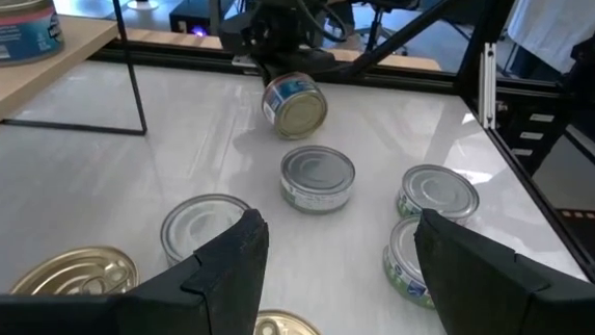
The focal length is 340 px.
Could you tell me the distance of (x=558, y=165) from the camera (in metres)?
1.97

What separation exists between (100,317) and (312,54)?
1.334 feet

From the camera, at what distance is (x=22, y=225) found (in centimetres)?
33.7

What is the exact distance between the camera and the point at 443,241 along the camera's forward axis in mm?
84

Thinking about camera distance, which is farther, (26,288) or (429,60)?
(429,60)

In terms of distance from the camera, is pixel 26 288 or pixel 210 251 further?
pixel 26 288

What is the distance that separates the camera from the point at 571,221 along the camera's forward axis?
1611 millimetres

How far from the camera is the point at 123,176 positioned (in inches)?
15.80

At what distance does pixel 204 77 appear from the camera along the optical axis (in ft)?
2.01

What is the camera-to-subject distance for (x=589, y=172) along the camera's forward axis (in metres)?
1.95

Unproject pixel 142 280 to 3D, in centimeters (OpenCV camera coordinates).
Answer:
(-13.7, 10.0, 30.1)

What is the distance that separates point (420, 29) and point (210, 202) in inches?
18.48

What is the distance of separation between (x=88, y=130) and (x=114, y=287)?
29.7cm

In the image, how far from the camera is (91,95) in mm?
536

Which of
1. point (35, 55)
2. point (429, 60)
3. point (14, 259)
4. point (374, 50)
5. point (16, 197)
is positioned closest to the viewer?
point (35, 55)

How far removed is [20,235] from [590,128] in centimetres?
291.3

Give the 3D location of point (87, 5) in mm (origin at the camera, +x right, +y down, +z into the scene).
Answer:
(-1890, -1457, 3083)

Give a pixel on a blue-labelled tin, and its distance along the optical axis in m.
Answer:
(295,105), 0.435 m
